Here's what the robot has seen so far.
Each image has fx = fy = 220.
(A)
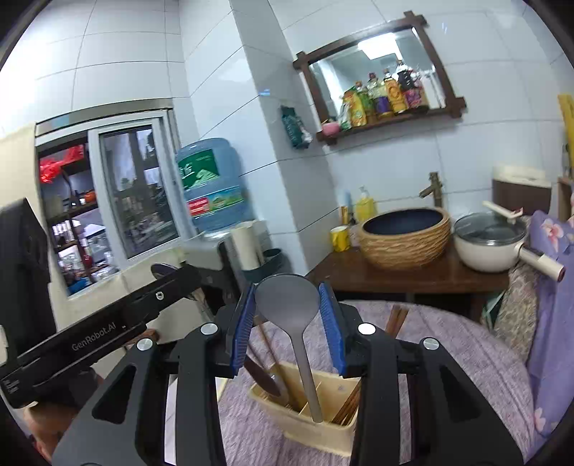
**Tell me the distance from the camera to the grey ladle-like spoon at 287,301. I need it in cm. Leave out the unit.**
11.2

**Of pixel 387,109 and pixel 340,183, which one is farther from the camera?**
pixel 340,183

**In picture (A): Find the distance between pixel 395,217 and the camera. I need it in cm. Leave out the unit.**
90.2

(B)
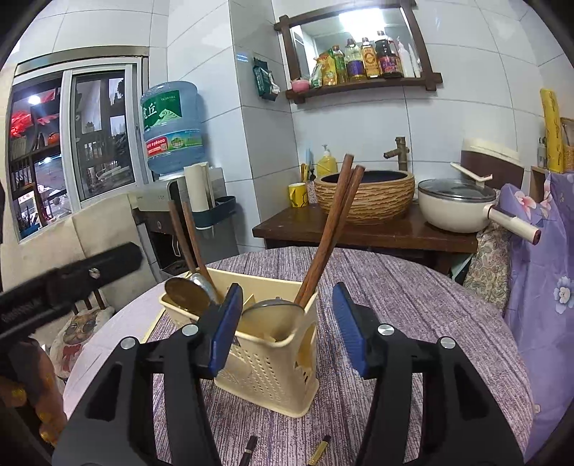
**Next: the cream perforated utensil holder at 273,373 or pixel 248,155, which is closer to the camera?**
cream perforated utensil holder at 273,373

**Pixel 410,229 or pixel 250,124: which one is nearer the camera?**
pixel 410,229

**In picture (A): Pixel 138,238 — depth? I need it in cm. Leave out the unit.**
88.9

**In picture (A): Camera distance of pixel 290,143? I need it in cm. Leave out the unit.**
90.9

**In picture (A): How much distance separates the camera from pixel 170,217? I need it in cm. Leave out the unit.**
102.4

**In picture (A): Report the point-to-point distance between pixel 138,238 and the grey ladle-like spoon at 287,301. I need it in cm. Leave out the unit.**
105.9

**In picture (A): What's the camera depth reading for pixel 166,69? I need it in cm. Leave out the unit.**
89.2

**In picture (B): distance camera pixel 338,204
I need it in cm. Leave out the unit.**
16.1

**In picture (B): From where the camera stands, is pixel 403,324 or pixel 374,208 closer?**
pixel 403,324

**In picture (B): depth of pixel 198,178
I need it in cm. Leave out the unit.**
69.2

